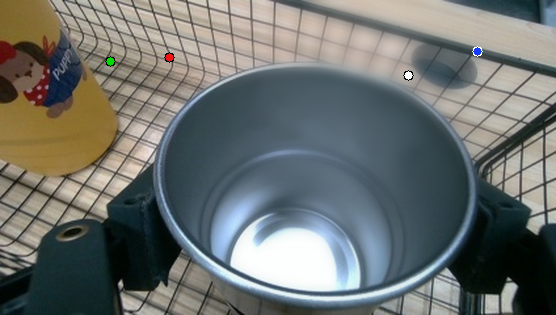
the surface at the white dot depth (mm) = 214
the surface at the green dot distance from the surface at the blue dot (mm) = 233
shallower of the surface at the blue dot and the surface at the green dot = surface at the blue dot
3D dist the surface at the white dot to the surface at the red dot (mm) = 182
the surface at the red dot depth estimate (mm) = 217
